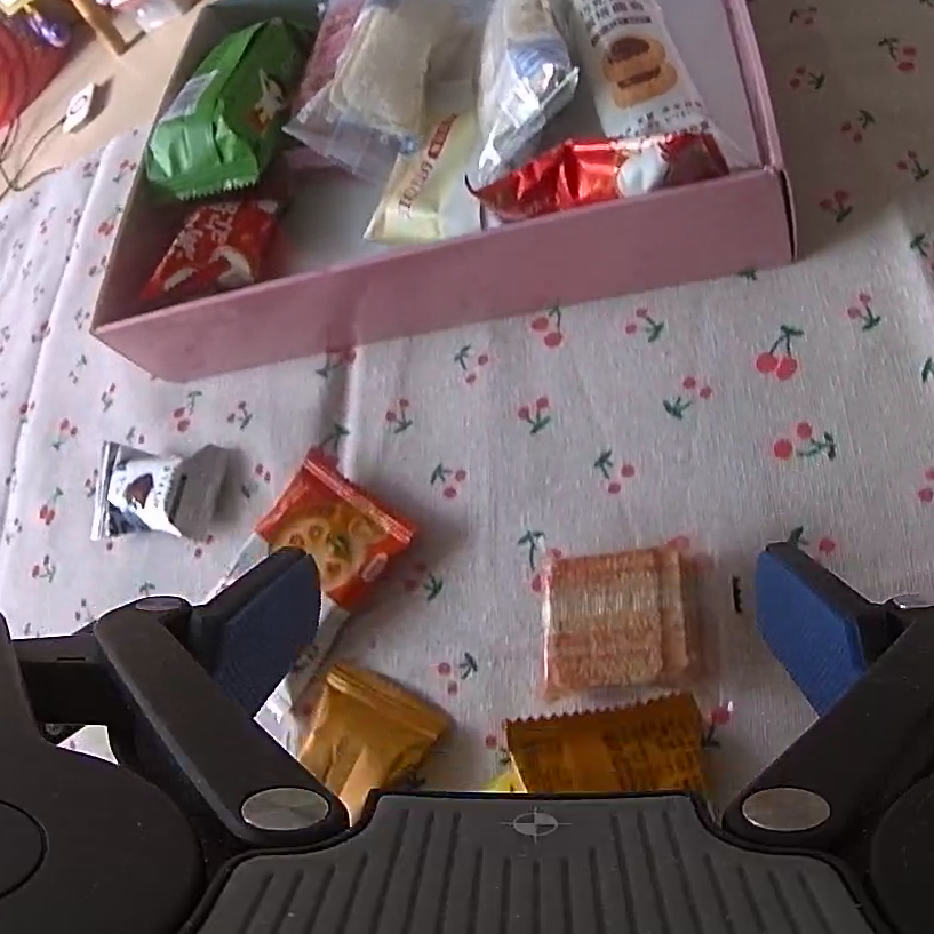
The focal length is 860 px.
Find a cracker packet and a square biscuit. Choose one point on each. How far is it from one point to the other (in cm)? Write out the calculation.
Cracker packet: at (336, 533), depth ≈ 25.3 cm
Square biscuit: at (622, 619), depth ≈ 20.1 cm
Gap across the image ≈ 8.3 cm
Depth gap = 25.3 - 20.1 = 5.2 cm
Total distance = √(gap across the image² + depth gap²) = √(8.3² + 5.2²) = 9.8 cm
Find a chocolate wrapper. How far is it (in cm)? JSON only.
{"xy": [159, 481], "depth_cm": 28.1}
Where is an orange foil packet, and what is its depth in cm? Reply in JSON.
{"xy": [611, 744], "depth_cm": 18.5}
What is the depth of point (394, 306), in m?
0.274
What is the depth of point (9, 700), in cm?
6.4
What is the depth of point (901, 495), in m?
0.208
